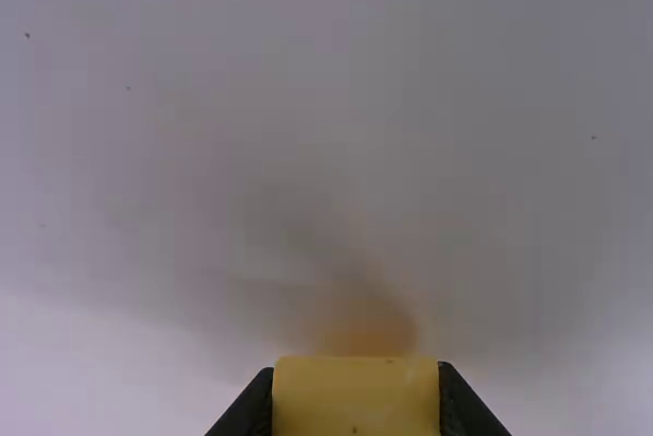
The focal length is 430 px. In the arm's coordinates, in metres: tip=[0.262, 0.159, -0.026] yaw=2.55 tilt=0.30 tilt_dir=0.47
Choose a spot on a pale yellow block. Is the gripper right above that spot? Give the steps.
Pale yellow block: pixel (355, 420)
Spot straight below the gripper: (362, 337)
Error right in the image ~ 0.002 m
Error up in the image ~ 0.011 m (measured in the arm's xy plane; from this camera angle, the point appears below the landing spot)
Image right, in the arm's axes = (cos(yaw), sin(yaw)) = (cos(2.55), sin(2.55)) = (-0.830, 0.558)
Image up, in the arm's axes = (-sin(yaw), cos(yaw)) = (-0.558, -0.830)
Move = error right * image right + error up * image up = 0.002 * (-0.830, 0.558) + 0.011 * (-0.558, -0.830) = (-0.008, -0.008) m
New position = tip + move = (0.262, 0.159) + (-0.008, -0.008) = (0.254, 0.151) m
Length of the move = sqrt((-0.008)**2 + (-0.008)**2) = 0.011 m
Lined up (within 0.02 m)? 0.011 < 0.02, so yes
